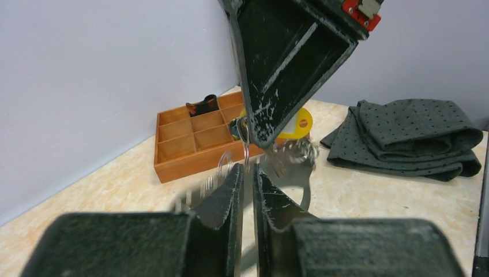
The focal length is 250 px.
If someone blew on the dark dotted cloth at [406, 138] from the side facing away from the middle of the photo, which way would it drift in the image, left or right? left
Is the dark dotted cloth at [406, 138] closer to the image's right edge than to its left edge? yes
